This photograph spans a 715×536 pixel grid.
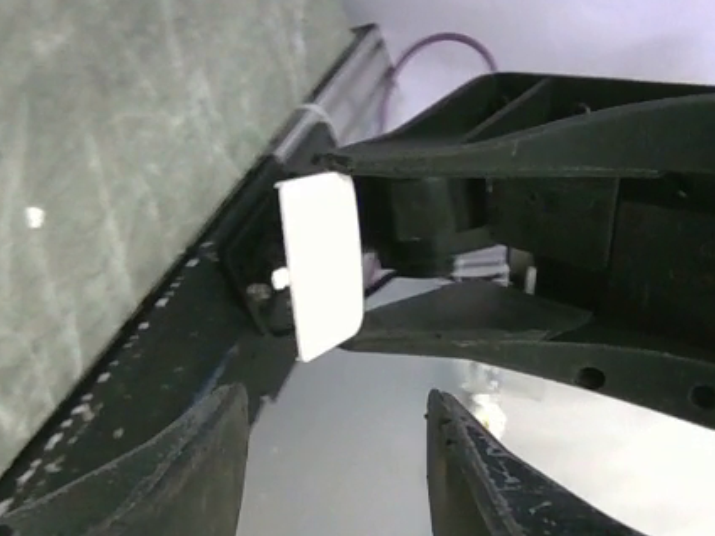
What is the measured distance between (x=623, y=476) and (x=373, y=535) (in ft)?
1.497

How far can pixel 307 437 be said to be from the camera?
54.1 cm

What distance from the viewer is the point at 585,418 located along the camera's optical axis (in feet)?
2.969

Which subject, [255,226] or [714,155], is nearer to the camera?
[714,155]

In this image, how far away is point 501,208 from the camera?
10.28 inches

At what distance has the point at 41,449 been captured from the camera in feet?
1.072

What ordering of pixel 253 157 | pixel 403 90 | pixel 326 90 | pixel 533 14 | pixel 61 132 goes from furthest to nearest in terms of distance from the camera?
pixel 403 90 → pixel 533 14 → pixel 326 90 → pixel 253 157 → pixel 61 132

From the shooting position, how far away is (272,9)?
0.559 m

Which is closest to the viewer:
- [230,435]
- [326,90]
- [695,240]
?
[230,435]

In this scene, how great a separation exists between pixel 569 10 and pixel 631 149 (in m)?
0.534

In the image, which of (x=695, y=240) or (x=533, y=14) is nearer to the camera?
(x=695, y=240)

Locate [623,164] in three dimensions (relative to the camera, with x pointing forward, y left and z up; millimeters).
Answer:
(200, -72, 28)

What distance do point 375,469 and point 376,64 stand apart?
1.293 feet

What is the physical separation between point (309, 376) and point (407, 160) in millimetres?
371

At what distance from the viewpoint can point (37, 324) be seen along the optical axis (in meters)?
0.332

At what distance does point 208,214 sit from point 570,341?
0.295m

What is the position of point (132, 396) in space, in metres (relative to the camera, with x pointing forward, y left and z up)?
(0.380, 0.118, -0.068)

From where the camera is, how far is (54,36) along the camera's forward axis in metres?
0.360

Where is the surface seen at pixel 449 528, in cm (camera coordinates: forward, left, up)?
(10.0, -1.3, -3.7)

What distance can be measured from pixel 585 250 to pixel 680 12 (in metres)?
0.505

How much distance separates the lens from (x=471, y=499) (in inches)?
3.42

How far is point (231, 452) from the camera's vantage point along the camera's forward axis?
4.96 inches

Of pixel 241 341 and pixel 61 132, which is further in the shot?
pixel 241 341
